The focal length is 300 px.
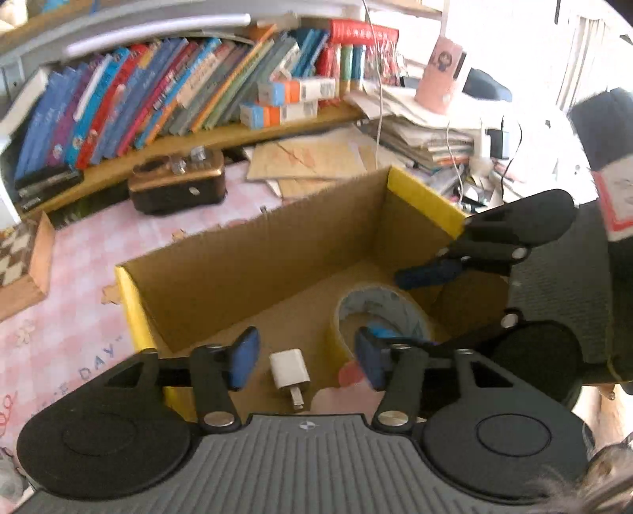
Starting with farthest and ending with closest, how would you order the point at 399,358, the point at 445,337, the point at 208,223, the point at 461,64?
the point at 461,64, the point at 208,223, the point at 445,337, the point at 399,358

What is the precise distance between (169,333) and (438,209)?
0.244m

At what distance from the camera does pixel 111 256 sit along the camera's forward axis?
319 millimetres

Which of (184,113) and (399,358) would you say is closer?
(399,358)

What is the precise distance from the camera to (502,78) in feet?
3.711

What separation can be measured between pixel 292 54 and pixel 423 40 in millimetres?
593

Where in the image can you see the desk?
(52,332)

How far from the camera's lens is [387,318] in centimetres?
27.3

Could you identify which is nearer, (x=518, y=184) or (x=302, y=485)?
(x=302, y=485)

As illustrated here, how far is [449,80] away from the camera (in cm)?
43.9

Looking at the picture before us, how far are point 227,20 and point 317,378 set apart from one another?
0.534 meters

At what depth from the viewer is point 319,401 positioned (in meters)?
0.165

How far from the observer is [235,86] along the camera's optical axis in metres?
0.462

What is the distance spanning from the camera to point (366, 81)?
0.552 meters

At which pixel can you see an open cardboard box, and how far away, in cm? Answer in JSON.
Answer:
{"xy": [253, 253], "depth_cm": 21.9}

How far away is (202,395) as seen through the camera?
69mm

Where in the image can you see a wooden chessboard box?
(24, 265)

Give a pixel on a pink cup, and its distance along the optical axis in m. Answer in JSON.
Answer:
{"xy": [439, 81], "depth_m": 0.453}

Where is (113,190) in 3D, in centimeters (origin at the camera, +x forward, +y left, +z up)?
(40.0, 31.5, 11.8)

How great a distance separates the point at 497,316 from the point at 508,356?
135 millimetres

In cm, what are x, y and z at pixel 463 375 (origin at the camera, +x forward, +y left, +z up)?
(7.4, -4.6, -3.3)
